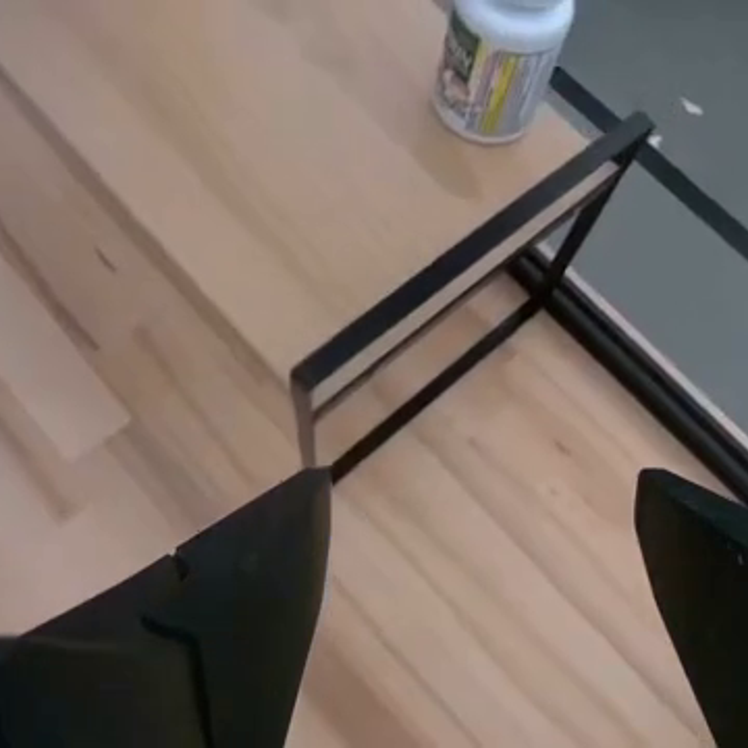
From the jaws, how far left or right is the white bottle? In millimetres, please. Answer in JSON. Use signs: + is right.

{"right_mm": 20}

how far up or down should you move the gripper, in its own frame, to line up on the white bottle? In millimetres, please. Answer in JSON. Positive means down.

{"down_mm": -90}

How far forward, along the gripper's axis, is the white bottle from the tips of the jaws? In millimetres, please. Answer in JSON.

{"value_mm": 198}

